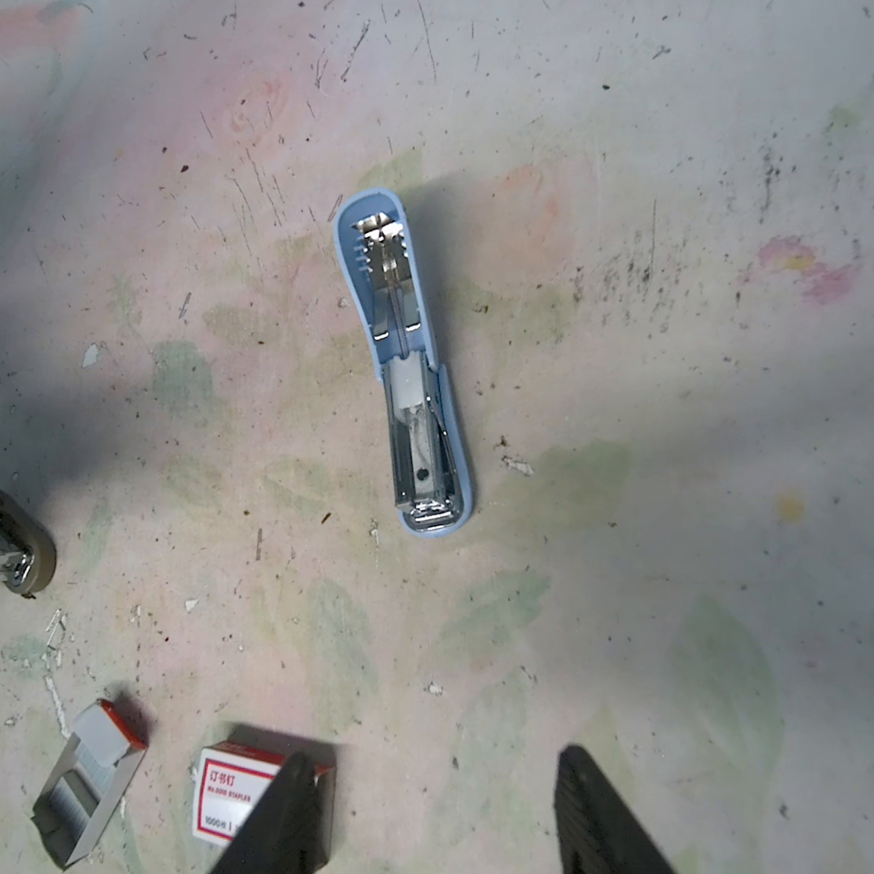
Input: To pick up the blue stapler, how wide is it across?
Output: 0.023 meters
Input: Say how far the red-and-white box at [238, 771] is from the blue stapler at [376, 250].
A: 0.184 meters
B: 0.112 meters
Output: A: 0.184 meters
Input: In this picture, how far from the camera is the red-and-white box?
A: 0.091 meters
B: 0.196 meters
C: 0.043 meters
D: 0.421 meters
Output: B: 0.196 meters
Input: Depth of the blue stapler from the viewer?
A: 0.195 meters
B: 0.063 meters
C: 0.111 meters
D: 0.344 meters
Output: A: 0.195 meters
